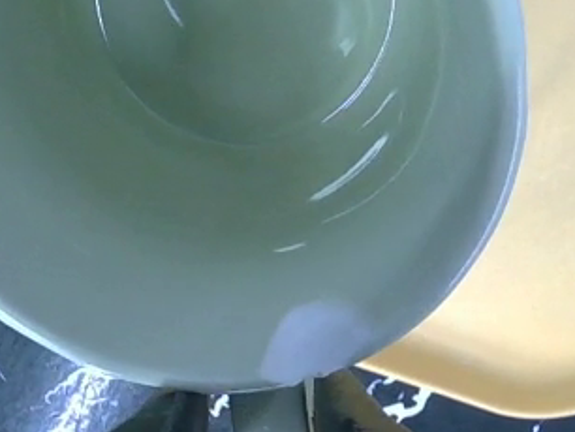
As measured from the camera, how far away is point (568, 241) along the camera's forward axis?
20.0 cm

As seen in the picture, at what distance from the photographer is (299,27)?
168mm

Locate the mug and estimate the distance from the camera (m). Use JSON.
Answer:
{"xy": [207, 98], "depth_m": 0.175}

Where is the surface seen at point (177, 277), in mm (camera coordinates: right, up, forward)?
(-20, -11, 135)

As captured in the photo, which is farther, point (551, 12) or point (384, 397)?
point (384, 397)

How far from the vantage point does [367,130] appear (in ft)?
0.52

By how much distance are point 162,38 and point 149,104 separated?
16mm

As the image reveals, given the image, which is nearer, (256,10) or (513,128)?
(513,128)

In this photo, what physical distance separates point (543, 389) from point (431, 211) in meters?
0.12

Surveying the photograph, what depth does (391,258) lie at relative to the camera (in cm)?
12.6

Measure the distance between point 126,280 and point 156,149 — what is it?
0.04 metres

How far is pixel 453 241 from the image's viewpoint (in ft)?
0.38

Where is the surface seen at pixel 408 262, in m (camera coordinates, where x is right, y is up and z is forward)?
(0.020, -0.008, 0.123)

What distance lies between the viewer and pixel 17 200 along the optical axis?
12.8cm

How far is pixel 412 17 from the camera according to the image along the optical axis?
0.15 metres

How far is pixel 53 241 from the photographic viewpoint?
0.13m

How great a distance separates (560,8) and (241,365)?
4.42 inches
